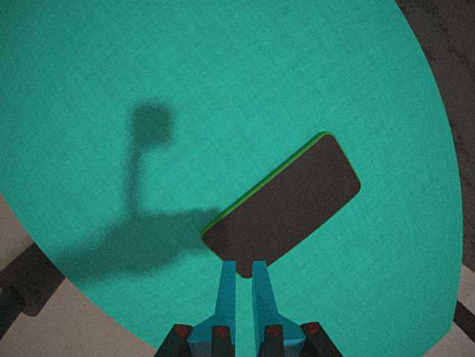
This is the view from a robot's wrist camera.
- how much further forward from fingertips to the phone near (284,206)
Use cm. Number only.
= 8.6
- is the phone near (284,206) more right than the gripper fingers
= Yes
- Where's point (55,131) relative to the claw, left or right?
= left
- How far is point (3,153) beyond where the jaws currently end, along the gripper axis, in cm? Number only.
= 6.9
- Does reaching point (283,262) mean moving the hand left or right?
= right
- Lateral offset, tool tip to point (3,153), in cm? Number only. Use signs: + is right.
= -28.0
